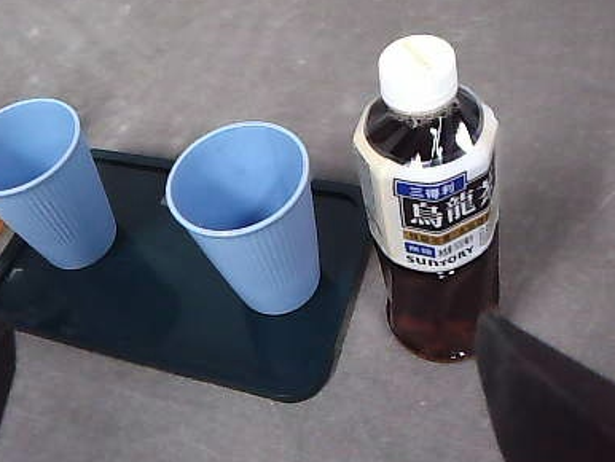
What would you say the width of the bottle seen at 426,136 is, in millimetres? The width across the bottle seen at 426,136 works out to 57 millimetres.
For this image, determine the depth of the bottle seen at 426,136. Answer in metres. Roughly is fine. From where the picture was taken, the bottle seen at 426,136 is about 0.30 metres away.
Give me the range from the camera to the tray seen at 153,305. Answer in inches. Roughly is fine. From the viewpoint of this photo, the tray seen at 153,305 is 19 inches away.
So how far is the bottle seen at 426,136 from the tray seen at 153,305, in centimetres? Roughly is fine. The segment joining the bottle seen at 426,136 and the tray seen at 153,305 has a length of 26 centimetres.
